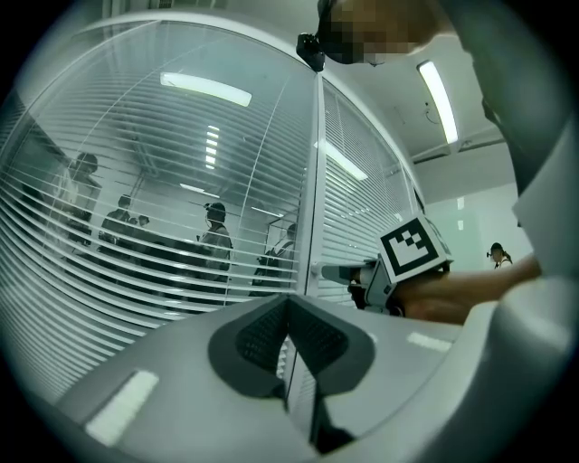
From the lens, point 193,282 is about 7.5 inches away.
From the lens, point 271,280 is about 10.5 inches away.
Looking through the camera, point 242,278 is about 9.4 inches away.
